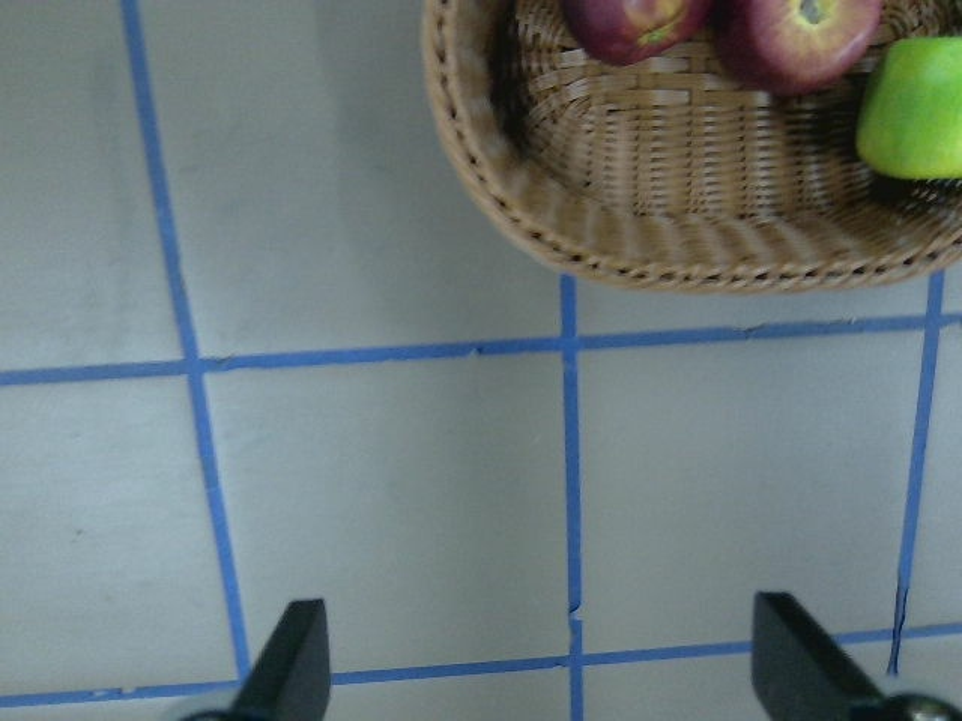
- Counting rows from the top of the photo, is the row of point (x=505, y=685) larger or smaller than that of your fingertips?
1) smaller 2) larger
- 2)
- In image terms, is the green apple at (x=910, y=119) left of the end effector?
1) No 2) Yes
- 1)
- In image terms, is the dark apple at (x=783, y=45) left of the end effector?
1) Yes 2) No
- 2)
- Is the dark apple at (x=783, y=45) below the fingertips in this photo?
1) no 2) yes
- 1)
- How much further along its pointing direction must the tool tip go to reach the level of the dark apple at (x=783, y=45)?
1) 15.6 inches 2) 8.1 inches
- 2)
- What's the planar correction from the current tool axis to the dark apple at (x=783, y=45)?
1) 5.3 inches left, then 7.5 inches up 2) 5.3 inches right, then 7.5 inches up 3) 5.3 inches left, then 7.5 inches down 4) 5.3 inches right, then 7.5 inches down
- 2)
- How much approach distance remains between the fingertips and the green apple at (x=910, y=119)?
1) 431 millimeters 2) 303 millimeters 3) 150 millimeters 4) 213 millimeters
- 4)
